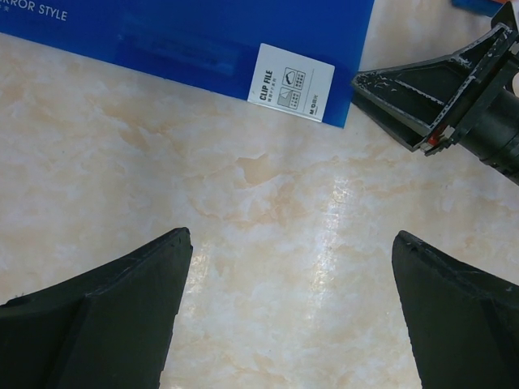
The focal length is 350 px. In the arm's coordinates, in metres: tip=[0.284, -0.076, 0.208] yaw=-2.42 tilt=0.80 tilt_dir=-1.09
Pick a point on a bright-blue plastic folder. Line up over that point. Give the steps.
Bright-blue plastic folder: pixel (187, 40)
Where the gripper would land: (239, 195)
Error right in the image ≈ -0.046 m
Error up in the image ≈ 0.139 m
Image right, in the arm's axes = (cos(yaw), sin(yaw)) = (cos(-2.42), sin(-2.42)) = (-0.751, -0.661)
Image up, in the arm's axes = (-sin(yaw), cos(yaw)) = (0.661, -0.751)
Move = error right * image right + error up * image up = -0.046 * (-0.751, -0.661) + 0.139 * (0.661, -0.751) = (0.126, -0.074) m
Target = tip + move = (0.284, -0.076) + (0.126, -0.074) = (0.410, -0.150) m
Distance to move = sqrt(0.126^2 + (-0.074)^2) = 0.146 m
Already lined up (within 0.02 m)? 0.146 >= 0.02, so no
